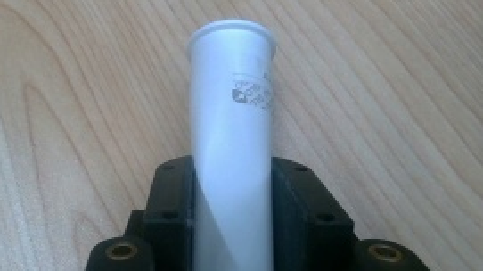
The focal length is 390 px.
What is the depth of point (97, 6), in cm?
14.1
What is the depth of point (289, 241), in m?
0.078
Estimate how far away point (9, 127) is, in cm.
12.3
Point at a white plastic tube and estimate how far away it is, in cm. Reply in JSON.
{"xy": [232, 45], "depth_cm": 10.4}
